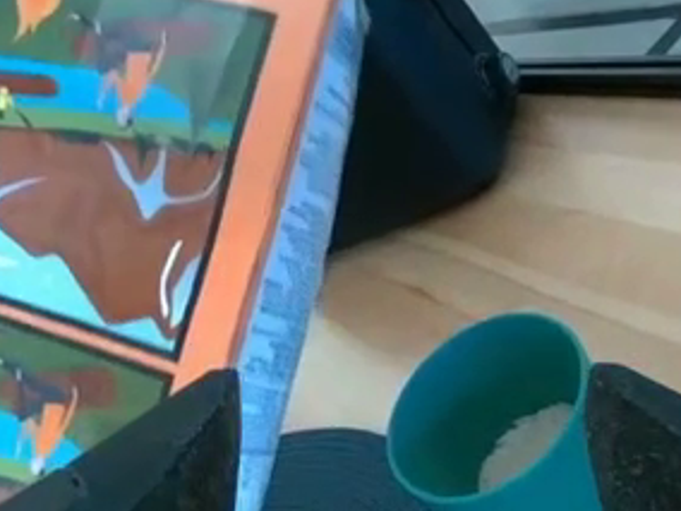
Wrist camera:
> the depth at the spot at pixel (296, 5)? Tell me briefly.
Maybe 25.0 centimetres.
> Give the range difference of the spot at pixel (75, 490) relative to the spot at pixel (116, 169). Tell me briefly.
Something like -18.7 centimetres.
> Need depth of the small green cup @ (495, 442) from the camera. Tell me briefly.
Maybe 31.7 centimetres.
